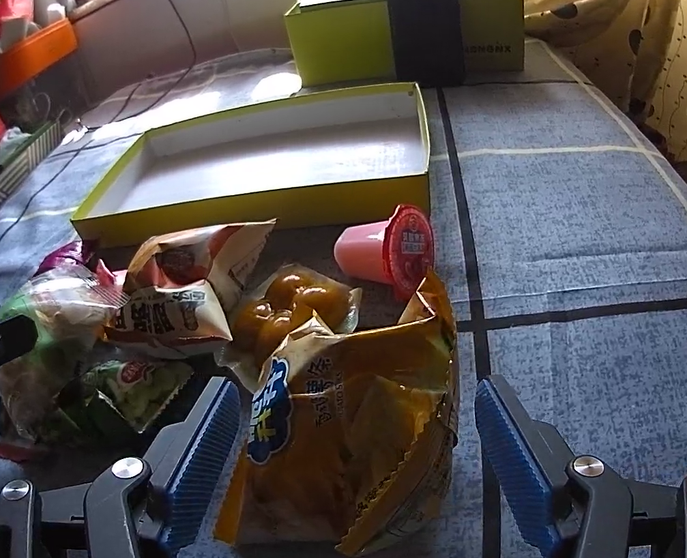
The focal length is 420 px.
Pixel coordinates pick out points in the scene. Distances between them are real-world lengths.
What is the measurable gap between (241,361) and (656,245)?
0.241 m

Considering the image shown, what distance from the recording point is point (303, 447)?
0.125 meters

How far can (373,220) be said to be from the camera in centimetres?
25.9

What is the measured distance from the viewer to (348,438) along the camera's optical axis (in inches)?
4.93

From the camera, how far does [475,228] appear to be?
0.239 metres

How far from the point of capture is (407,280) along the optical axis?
201 millimetres

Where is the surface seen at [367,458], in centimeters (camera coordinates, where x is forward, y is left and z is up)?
(12.3, -0.7, -5.6)

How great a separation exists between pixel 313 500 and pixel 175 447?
0.060m

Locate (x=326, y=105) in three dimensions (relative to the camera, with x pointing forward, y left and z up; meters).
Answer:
(0.355, 0.016, 0.156)

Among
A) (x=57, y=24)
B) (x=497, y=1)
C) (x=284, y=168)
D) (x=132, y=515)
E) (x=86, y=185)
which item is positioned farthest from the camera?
(x=57, y=24)

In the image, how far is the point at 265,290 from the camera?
224 millimetres

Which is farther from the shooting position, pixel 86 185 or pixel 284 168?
pixel 86 185

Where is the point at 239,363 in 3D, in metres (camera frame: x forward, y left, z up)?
(0.195, 0.050, -0.041)

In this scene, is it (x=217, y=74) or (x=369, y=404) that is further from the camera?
(x=217, y=74)

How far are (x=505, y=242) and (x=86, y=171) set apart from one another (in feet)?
1.560

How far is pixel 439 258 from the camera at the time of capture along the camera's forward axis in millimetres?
228

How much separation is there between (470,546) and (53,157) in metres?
0.690

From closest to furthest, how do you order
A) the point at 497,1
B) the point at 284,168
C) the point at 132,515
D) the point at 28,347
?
the point at 132,515
the point at 28,347
the point at 284,168
the point at 497,1

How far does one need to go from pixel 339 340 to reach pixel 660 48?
744 mm

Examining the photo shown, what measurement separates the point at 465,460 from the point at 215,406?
0.102 m

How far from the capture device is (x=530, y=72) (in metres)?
0.404

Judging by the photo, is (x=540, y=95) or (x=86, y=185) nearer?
(x=540, y=95)

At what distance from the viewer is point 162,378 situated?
0.616 feet
